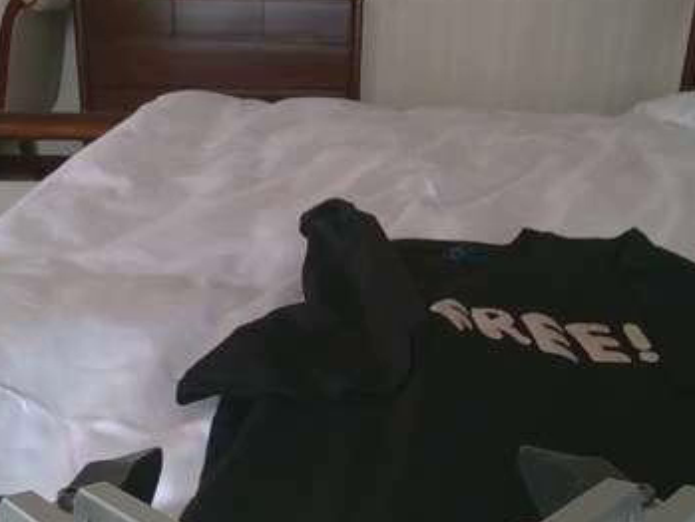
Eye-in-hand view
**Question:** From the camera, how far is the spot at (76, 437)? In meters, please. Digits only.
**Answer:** 0.4

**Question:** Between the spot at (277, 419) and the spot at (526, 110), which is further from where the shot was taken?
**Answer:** spot at (526, 110)

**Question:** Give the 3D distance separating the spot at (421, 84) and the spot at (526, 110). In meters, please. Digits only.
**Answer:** 0.5

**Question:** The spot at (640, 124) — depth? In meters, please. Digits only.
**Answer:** 1.6

